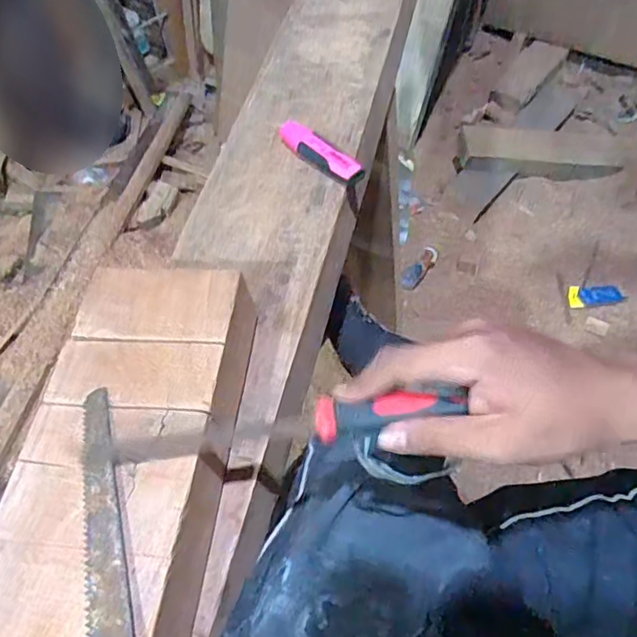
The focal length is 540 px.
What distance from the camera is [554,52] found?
5.584 ft

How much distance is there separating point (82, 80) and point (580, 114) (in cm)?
153.3

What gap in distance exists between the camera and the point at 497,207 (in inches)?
57.30

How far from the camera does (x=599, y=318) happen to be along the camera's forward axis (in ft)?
4.142

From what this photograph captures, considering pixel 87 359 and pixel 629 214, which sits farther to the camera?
pixel 629 214

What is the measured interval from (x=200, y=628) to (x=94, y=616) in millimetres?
76

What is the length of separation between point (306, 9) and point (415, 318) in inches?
29.20

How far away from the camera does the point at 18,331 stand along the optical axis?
3.337 ft

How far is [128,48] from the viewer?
1758 mm

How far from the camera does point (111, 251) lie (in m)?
1.188

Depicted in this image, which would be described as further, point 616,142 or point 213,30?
point 213,30

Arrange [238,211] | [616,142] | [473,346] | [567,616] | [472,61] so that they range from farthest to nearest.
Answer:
[472,61], [616,142], [238,211], [567,616], [473,346]

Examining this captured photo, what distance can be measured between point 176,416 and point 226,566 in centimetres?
10.4

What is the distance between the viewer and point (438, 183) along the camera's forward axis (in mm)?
1482

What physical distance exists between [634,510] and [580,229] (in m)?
1.146

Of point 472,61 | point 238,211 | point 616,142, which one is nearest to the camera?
point 238,211

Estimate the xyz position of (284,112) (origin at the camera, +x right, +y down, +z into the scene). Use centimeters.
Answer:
(-3.6, -21.9, 58.7)

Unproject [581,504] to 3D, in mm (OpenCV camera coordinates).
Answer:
(208, 148, 428)

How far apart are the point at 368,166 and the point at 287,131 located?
10.20 inches

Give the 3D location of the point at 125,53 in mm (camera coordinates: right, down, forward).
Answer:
(-613, -839, 1749)

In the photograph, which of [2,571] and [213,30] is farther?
[213,30]

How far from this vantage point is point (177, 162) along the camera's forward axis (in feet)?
5.158

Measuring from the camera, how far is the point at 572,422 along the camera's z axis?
0.284m
